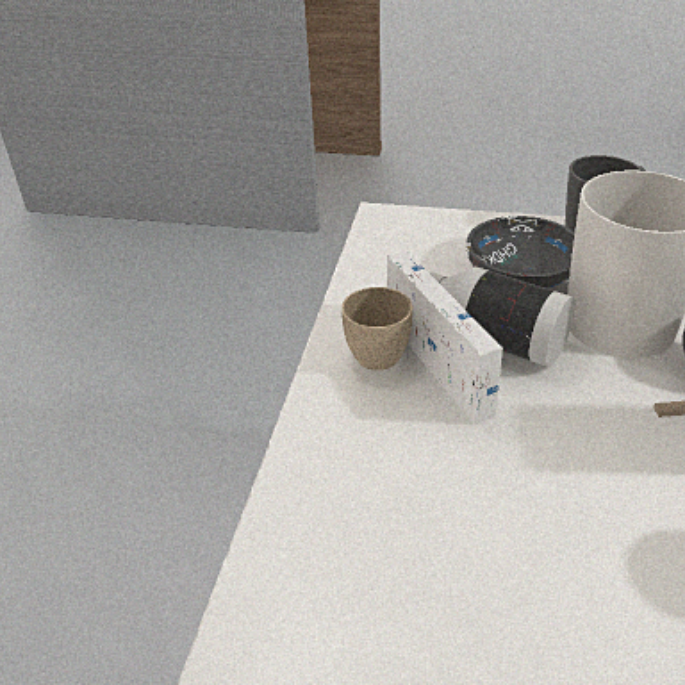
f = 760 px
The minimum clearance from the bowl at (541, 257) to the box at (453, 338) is 3.1 inches.
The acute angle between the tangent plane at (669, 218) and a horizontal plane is 89 deg.
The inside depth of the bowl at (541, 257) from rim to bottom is 1.3 inches.
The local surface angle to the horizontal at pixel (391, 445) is 0 deg.
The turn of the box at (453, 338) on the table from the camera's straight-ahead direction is 22 deg.
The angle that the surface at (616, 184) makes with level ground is 90 deg.
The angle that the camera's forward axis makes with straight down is 52 deg.
